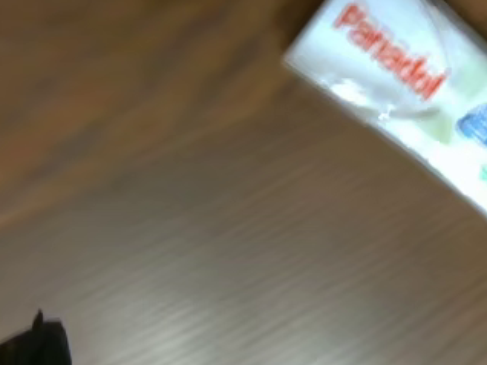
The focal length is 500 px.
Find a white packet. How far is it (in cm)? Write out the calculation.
Pixel: (386, 51)
Edge pixels: (397, 143), (476, 37)
Size in pixels = sqrt((476 - 397)**2 + (143 - 37)**2) = 132 px
Actual size ~ 5.2 cm
Depth = focal length * actual size / size in pixels = 500 * 5.2 / 132 = 19.7 cm
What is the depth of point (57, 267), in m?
0.213
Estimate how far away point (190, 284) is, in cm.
22.4
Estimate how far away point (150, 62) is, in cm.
20.1
